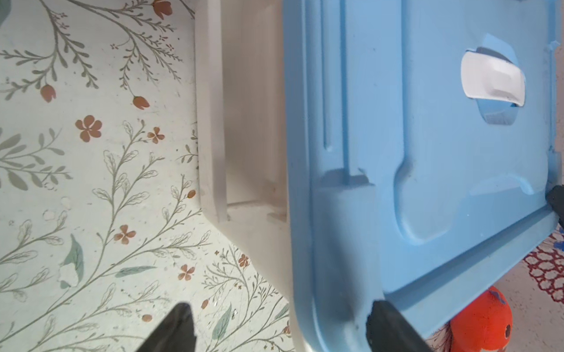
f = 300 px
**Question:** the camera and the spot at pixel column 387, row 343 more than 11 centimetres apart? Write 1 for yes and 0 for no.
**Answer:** 0

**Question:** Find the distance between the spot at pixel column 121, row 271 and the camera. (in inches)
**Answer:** 9.4 inches or so.

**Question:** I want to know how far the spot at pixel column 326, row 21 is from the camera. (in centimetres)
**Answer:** Approximately 9.4 centimetres.

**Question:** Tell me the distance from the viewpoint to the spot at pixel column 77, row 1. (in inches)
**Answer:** Roughly 7.8 inches from the viewpoint.

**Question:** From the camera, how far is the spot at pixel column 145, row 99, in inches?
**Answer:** It's about 9.1 inches away.

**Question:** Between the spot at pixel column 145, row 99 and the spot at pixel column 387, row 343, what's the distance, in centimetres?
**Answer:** My estimate is 22.6 centimetres.

